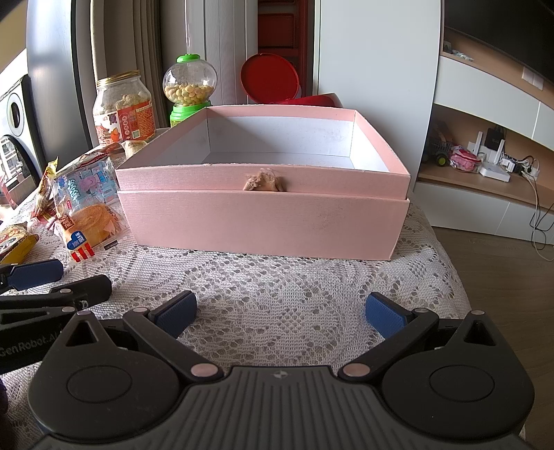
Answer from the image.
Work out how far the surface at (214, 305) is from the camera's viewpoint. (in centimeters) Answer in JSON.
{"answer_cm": 15.0}

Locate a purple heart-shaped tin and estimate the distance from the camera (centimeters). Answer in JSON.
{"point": null, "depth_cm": null}

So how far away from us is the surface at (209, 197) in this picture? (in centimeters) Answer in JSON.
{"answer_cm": 15.5}

